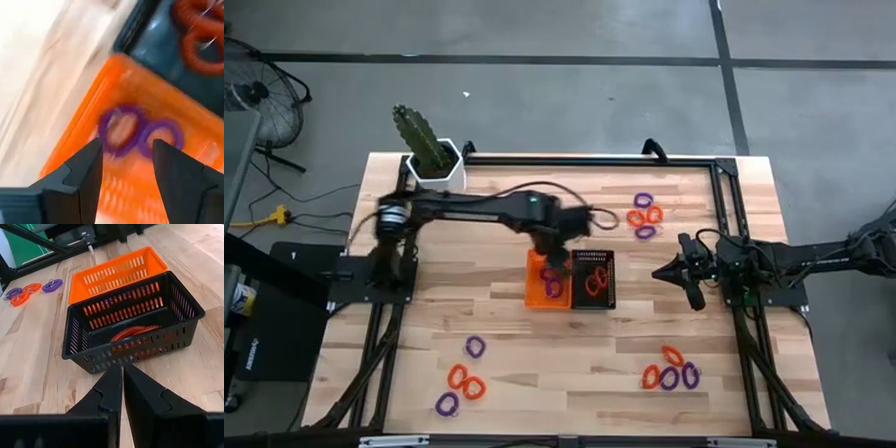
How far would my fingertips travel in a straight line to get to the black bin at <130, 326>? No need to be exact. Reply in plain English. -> Roughly 20 cm.
